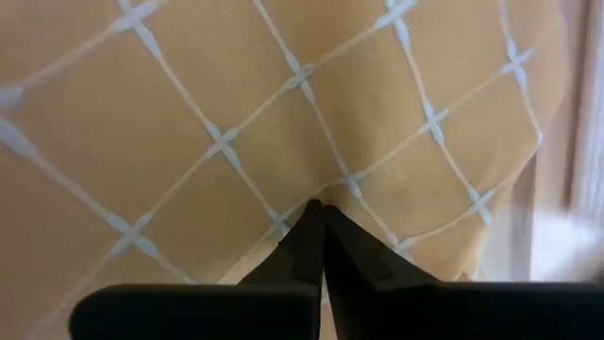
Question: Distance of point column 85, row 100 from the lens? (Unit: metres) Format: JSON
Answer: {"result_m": 0.079}

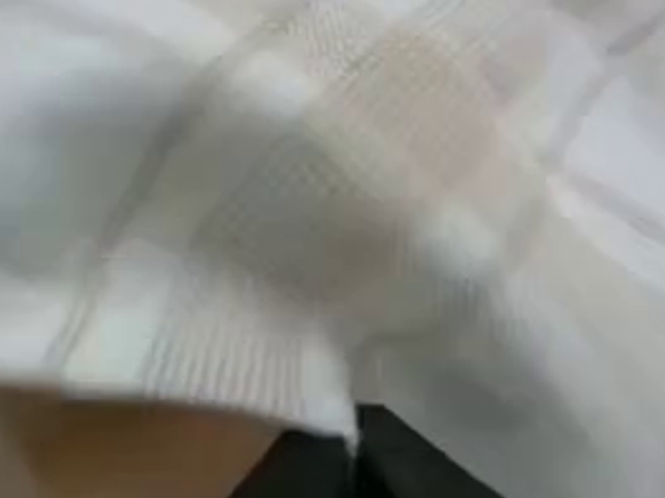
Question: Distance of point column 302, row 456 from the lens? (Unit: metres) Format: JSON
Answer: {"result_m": 0.086}

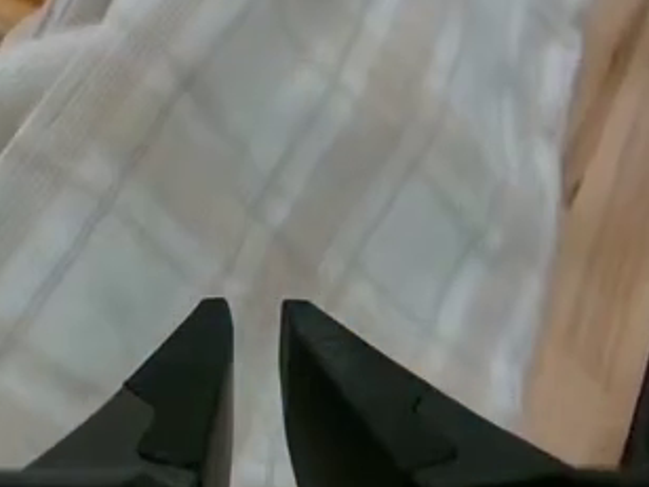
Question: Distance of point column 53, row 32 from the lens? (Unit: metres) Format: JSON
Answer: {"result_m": 0.161}

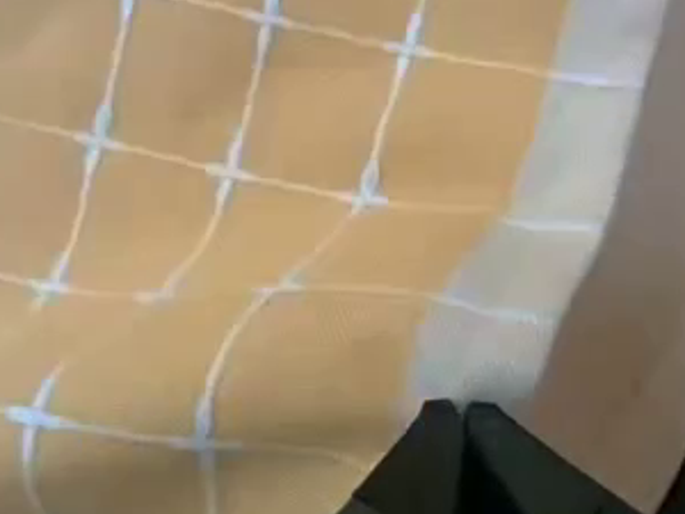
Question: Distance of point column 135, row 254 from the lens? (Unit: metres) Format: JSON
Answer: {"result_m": 0.168}

